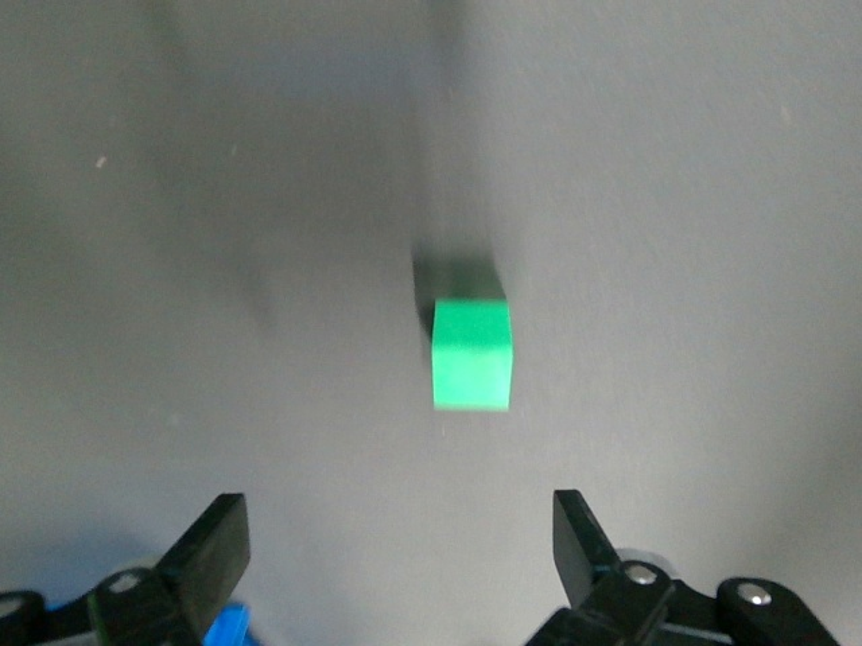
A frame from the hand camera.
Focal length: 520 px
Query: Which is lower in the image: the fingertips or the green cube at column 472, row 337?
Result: the fingertips
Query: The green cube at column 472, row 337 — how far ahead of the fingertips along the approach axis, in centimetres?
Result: 6.8 cm
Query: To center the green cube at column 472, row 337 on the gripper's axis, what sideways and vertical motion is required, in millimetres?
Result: 26 mm to the right, then 53 mm up
